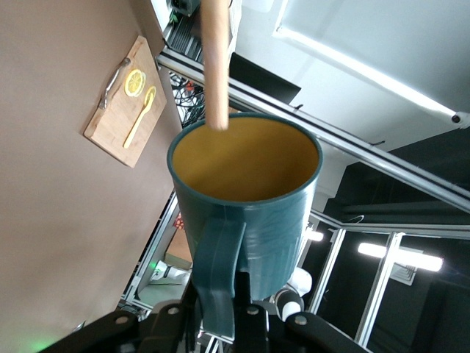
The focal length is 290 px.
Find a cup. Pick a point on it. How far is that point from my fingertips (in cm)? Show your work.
Where the fingertips would meet: pixel (219, 287), depth ≈ 16.4 cm
Cup: pixel (245, 178), depth ≈ 19.4 cm
Ahead = object depth - fingertip depth = 19.4 - 16.4 = 3.0 cm
Right of the fingertips ≈ 1.6 cm
Down from the fingertips ≈ -6.3 cm
Total distance = √(ahead² + right² + down²) = √(3.0² + 1.6² + (-6.3)²) = 7.2 cm
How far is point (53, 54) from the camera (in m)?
0.389
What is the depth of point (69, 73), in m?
0.435
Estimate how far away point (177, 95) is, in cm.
107.0
